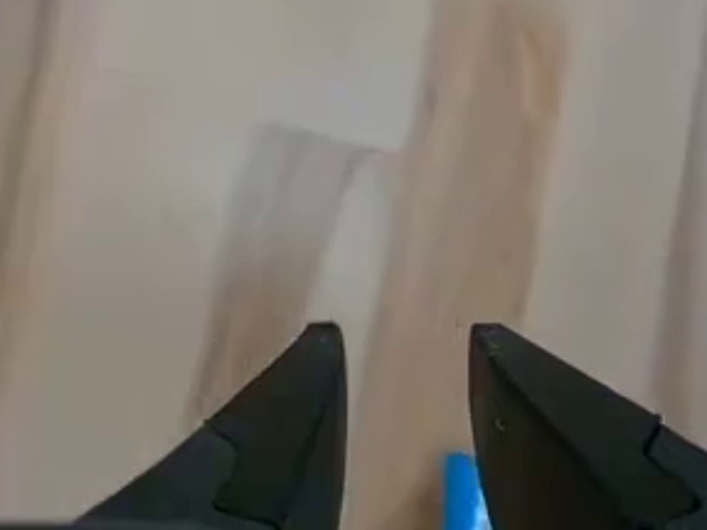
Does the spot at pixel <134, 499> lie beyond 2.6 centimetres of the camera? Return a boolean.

True

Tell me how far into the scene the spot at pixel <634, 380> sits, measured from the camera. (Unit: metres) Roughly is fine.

0.24 metres

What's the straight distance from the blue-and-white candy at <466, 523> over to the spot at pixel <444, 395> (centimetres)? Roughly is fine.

3 centimetres

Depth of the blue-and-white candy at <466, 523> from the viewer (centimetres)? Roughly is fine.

22 centimetres

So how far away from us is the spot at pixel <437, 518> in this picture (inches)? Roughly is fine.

9 inches

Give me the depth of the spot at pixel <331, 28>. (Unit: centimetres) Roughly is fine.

21 centimetres

